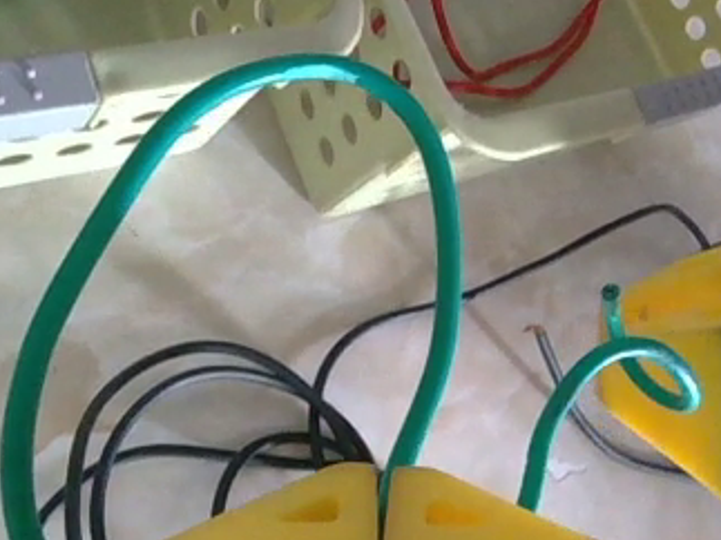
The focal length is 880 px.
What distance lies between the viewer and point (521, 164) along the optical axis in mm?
314

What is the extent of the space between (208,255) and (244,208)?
0.062 ft

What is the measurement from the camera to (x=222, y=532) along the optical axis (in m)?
0.079

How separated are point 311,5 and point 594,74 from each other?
181mm

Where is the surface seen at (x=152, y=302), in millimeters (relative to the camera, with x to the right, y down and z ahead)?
(-55, 8, 236)

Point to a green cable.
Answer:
[260, 83]

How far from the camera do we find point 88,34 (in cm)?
24.6

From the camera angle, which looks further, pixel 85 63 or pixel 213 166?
pixel 213 166

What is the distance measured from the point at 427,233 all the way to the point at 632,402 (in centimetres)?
12.0

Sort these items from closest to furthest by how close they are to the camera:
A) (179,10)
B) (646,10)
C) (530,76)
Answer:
(179,10) < (530,76) < (646,10)

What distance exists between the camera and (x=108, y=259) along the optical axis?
23.4 cm

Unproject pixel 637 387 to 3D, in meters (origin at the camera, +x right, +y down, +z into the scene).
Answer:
(0.054, 0.023, 0.174)

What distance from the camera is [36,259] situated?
0.737 feet

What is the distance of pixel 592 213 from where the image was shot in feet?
1.065

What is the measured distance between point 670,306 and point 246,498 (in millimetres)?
117

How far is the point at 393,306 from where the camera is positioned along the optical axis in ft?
0.889

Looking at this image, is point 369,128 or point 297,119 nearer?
point 369,128

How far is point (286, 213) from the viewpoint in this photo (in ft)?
0.864
